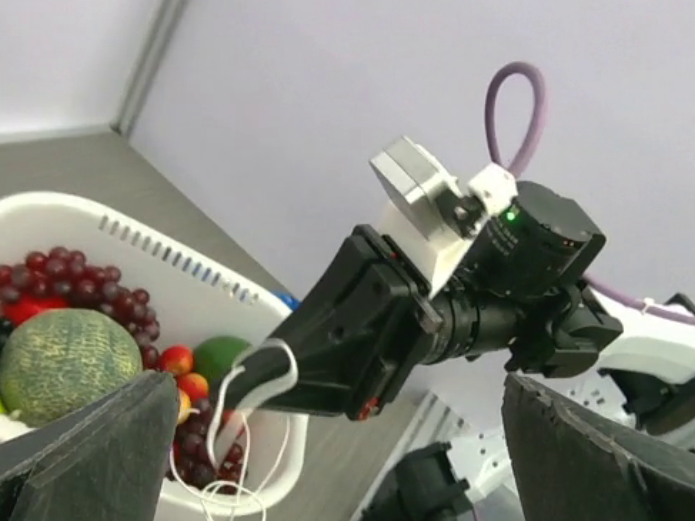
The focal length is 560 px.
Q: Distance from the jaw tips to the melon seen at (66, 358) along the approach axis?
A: approximately 7.5 inches
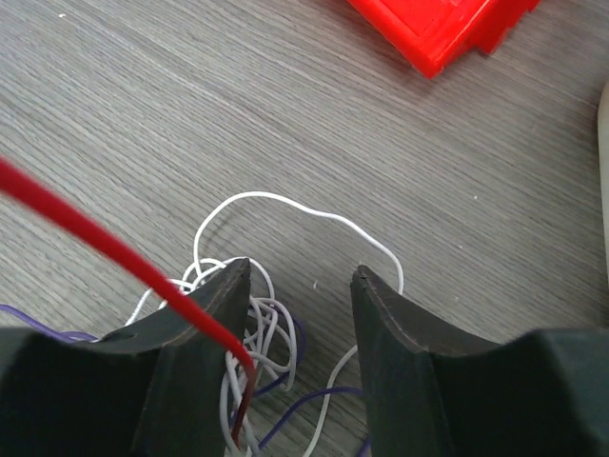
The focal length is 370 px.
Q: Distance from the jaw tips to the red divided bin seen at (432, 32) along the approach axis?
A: approximately 3.2 inches
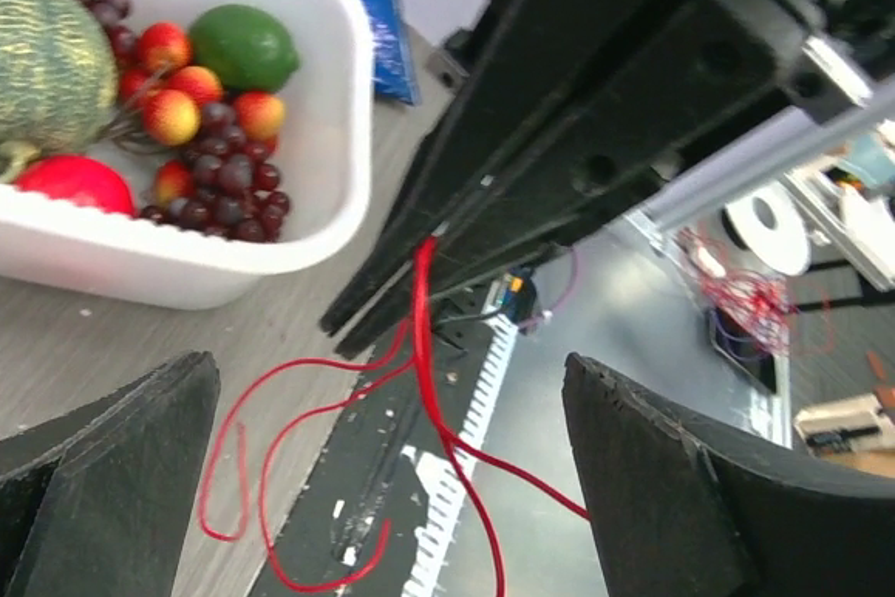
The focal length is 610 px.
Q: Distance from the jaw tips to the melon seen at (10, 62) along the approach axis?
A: approximately 8.4 inches
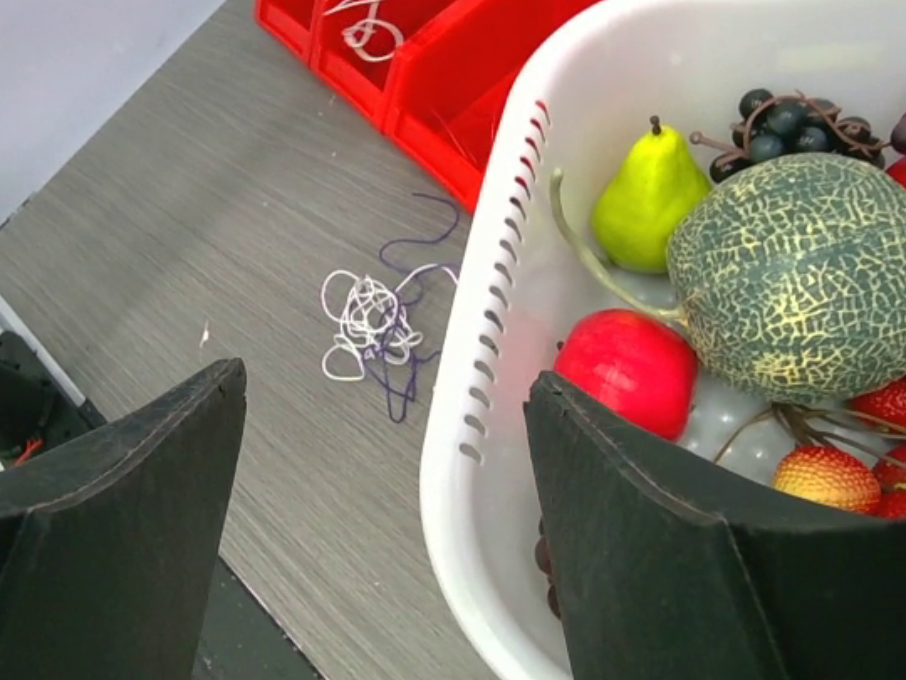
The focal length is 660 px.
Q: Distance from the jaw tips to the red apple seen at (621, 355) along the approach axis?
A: approximately 4.2 inches
